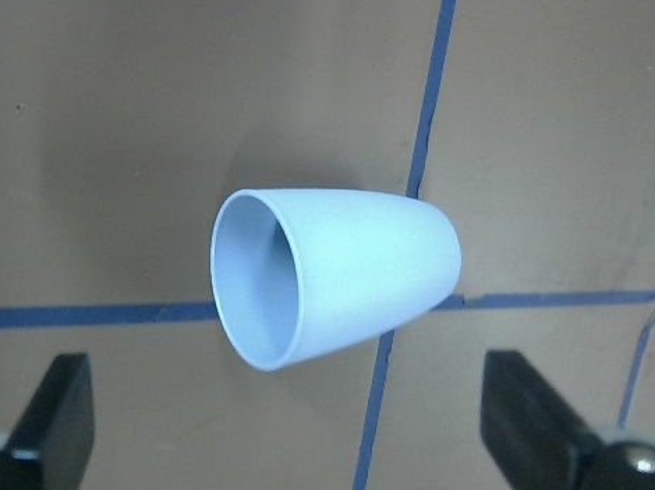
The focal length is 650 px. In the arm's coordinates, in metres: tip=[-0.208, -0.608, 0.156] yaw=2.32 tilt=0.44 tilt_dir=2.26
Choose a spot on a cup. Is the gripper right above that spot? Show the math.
Cup: at (321, 267)
Going straight down, the gripper lands at: (123, 222)
Offset right in the image ≈ 0.061 m
Offset up in the image ≈ -0.009 m
Image right, in the arm's axes = (cos(yaw), sin(yaw)) = (cos(2.32), sin(2.32)) = (-0.681, 0.732)
Image up, in the arm's axes = (-sin(yaw), cos(yaw)) = (-0.732, -0.681)
Move = offset right × image right + offset up × image up = 0.061 × (-0.681, 0.732) + (-0.009) × (-0.732, -0.681) = (-0.035, 0.051) m
Goal = tip + move = (-0.208, -0.608) + (-0.035, 0.051) = (-0.243, -0.557) m
Distance to move = √((-0.035)² + 0.051²) = 0.062 m
Lined up (within 0.02 m)? 0.062 ≥ 0.02, so no
